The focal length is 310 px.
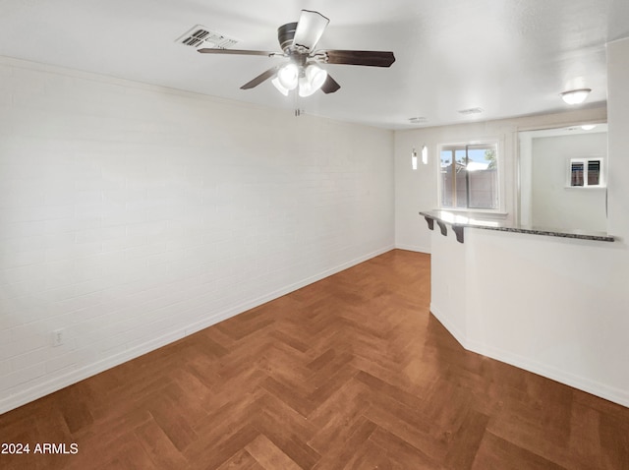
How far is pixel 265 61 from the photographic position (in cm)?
238

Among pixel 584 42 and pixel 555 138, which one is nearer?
pixel 584 42

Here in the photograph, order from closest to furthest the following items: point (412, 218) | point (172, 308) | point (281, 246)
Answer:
point (172, 308) < point (281, 246) < point (412, 218)

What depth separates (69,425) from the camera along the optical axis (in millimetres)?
2104

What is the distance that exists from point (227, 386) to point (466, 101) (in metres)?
4.09

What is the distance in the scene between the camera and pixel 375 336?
3131mm

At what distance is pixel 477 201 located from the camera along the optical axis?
233 inches

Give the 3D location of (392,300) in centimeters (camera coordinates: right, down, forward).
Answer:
(101, 85, 402)

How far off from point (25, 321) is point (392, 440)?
108 inches

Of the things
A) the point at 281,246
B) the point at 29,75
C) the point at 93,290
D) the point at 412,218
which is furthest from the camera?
the point at 412,218

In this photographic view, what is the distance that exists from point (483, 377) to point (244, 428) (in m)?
1.85

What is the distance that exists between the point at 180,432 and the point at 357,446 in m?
1.14

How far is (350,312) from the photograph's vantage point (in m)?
3.71

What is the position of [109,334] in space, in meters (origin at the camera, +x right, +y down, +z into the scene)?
(-1.81, 0.88, 2.74)

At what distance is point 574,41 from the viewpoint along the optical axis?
6.97 feet

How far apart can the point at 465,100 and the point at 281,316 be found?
3.43 meters

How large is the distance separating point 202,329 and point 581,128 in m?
6.28

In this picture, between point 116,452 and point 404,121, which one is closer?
point 116,452

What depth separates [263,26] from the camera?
6.01ft

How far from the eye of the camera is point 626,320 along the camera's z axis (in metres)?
2.09

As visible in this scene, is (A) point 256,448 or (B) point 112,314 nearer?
(A) point 256,448

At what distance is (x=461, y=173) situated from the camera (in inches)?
238

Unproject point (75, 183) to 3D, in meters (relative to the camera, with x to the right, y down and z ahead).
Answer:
(-1.91, -0.41, 2.48)
